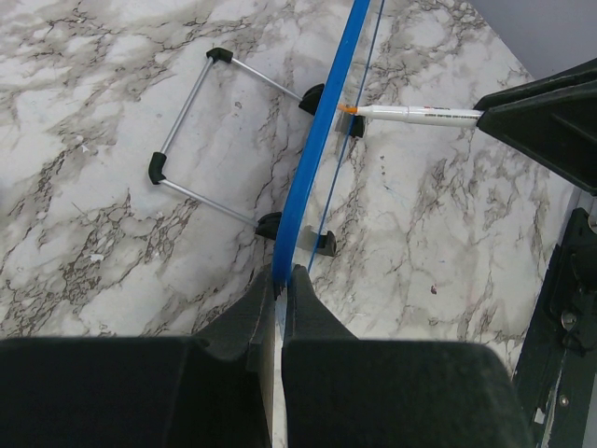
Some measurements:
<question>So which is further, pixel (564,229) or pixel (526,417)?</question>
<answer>pixel (564,229)</answer>
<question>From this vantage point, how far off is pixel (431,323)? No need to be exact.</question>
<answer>~38 cm</answer>
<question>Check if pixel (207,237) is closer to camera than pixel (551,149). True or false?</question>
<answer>false</answer>
